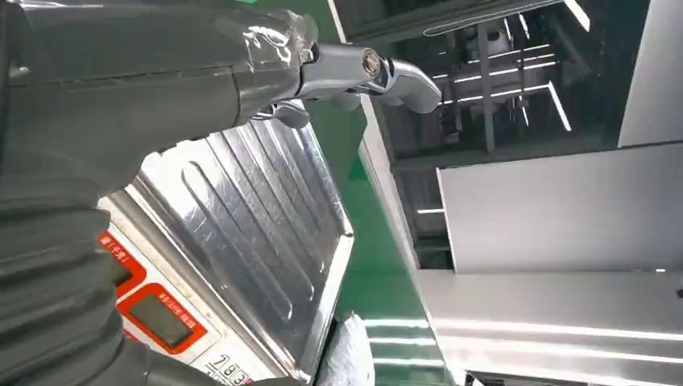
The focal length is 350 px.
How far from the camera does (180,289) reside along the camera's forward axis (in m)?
0.23

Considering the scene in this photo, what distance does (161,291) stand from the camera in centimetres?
22.4
